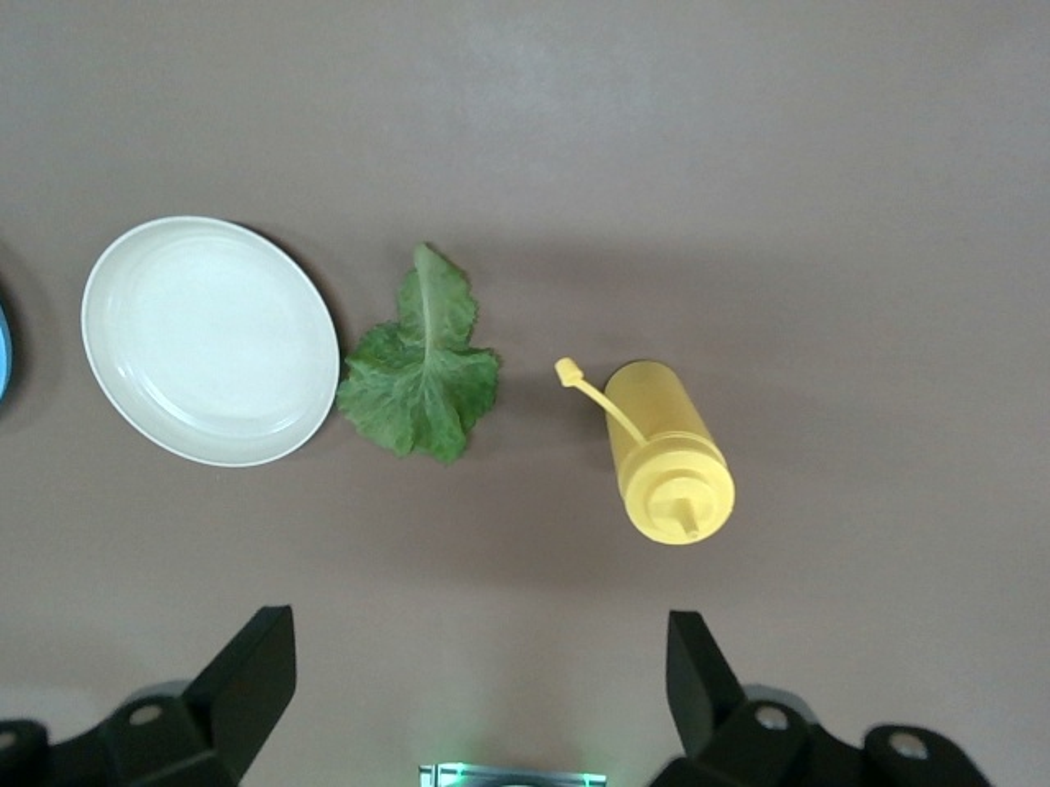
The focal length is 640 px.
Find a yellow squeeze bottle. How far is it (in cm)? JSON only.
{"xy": [673, 474], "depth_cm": 34.4}
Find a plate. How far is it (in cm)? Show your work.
Pixel: (209, 332)
Edge pixels: (112, 243), (308, 439)
Apparent span = √((308 − 112)² + (439 − 243)²) = 277 px
Real span ≈ 20.2 cm
Depth = focal length × real span / apparent span = 640 × 20.2 / 277 = 46.7 cm
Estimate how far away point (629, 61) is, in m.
0.425
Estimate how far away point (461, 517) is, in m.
0.554
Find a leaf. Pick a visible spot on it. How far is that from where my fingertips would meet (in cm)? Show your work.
Where the fingertips would meet: at (487, 627), depth ≈ 16.4 cm
Leaf: at (417, 389), depth ≈ 48.9 cm
Ahead = object depth − fingertip depth = 48.9 − 16.4 = 32.5 cm
Right of the fingertips ≈ -7.5 cm
Down from the fingertips ≈ -6.5 cm
Straight-line distance = √(ahead² + right² + down²) = √(32.5² + (-7.5)² + (-6.5)²) = 34.0 cm
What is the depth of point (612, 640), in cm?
59.3
